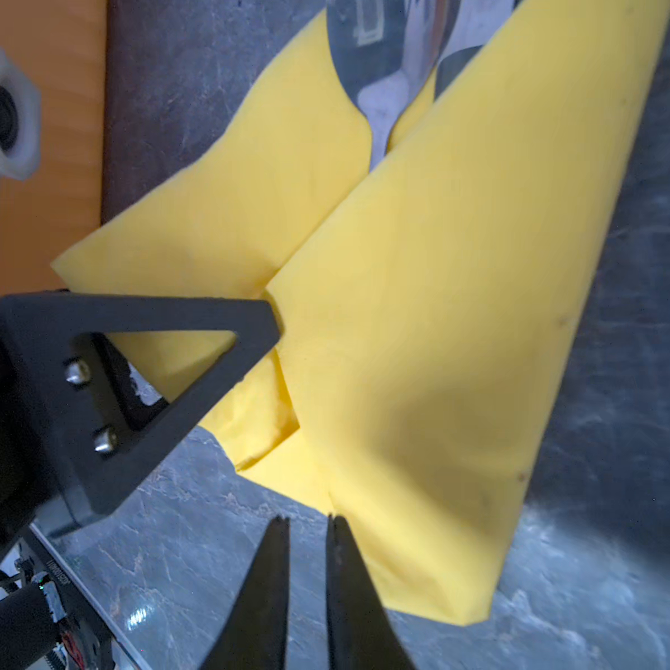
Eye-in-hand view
### Which way is the yellow paper napkin at 420,268 from the fingertips, left or right, and how far?
Right: 3.3 cm

### Which way is the spoon at 387,36 from the fingertips, left or right, and how far?
Right: 2.5 cm

### tcp to the spoon at 387,36 along the approach axis, how far
7.1 cm

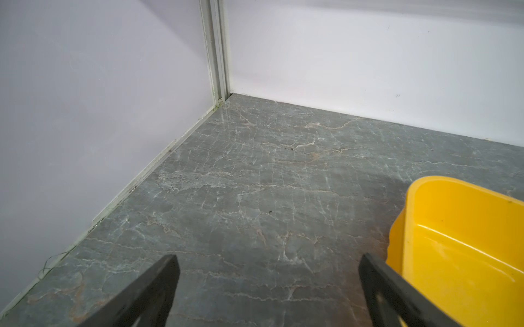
### Which way is the orange-yellow plastic tub at 455,250 from the fingertips, left or right, and how far?
Right: 20.3 cm

### tcp to the orange-yellow plastic tub at 455,250 along the approach axis, how far
6.9 cm

